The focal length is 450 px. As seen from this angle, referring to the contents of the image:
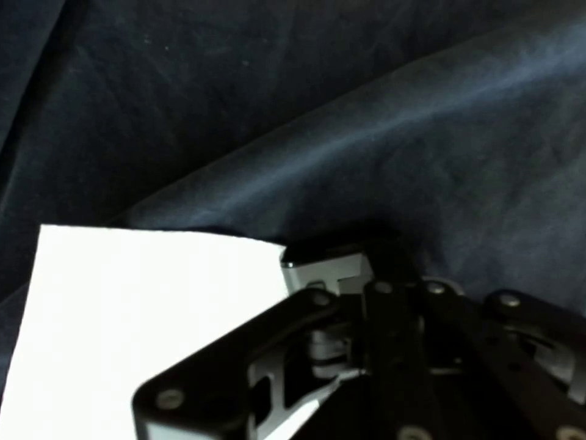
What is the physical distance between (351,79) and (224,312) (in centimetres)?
11.5

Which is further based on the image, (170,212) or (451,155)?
(451,155)

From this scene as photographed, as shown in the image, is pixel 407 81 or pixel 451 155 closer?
pixel 407 81

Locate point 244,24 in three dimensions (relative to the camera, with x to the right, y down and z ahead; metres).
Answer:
(-0.020, -0.081, 0.187)

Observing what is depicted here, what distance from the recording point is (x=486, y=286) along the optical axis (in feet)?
0.68

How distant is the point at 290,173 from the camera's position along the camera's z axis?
18.4cm

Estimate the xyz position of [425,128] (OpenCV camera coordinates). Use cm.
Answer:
(5.8, -4.0, 19.4)

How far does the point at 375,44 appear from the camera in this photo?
0.19 m

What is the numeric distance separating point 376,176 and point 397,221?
0.02 meters

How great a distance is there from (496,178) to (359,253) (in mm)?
75

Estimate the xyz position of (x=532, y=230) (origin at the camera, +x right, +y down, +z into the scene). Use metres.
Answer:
(0.112, 0.005, 0.207)

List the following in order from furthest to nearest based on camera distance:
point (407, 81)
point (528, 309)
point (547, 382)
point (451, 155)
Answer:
point (451, 155)
point (407, 81)
point (528, 309)
point (547, 382)

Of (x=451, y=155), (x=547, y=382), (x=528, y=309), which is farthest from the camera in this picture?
(x=451, y=155)

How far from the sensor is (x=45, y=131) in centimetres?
18.1

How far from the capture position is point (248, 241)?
194mm

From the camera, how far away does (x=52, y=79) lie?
179 mm

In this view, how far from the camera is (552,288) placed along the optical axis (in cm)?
21.3

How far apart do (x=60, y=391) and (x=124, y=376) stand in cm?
2.6

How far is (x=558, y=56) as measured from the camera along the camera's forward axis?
0.19 metres

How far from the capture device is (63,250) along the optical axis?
16.6 centimetres

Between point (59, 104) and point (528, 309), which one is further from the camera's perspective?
point (59, 104)

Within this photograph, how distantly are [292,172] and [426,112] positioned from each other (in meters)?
0.06
